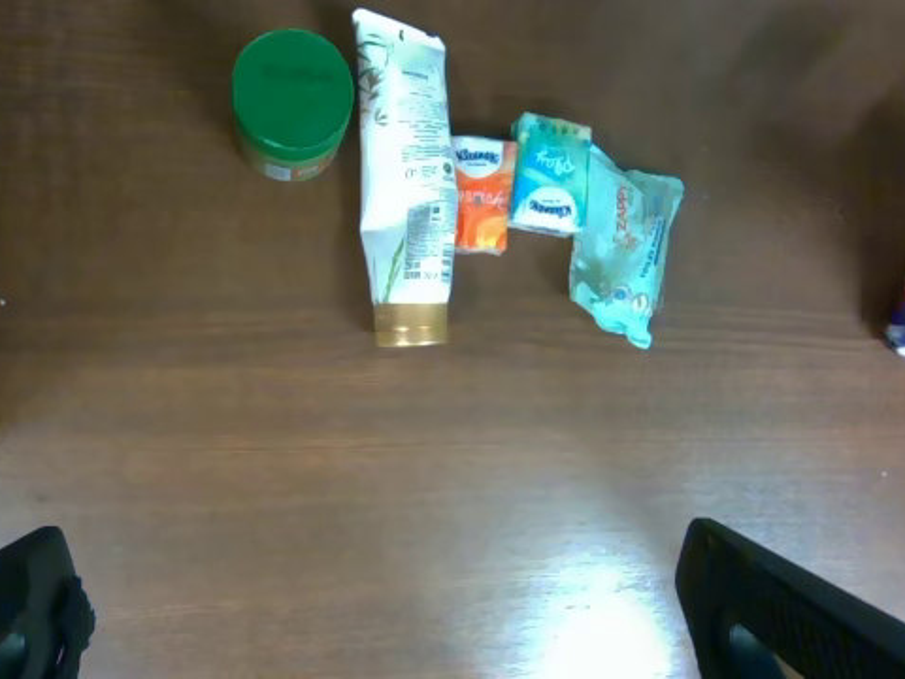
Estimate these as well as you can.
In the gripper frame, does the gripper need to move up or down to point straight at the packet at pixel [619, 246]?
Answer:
down
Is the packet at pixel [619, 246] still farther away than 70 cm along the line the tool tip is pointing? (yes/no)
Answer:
no
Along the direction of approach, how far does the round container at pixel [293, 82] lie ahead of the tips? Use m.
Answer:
0.285 m
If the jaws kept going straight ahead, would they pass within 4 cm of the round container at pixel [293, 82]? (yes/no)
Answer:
no
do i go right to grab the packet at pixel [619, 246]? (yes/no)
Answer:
yes
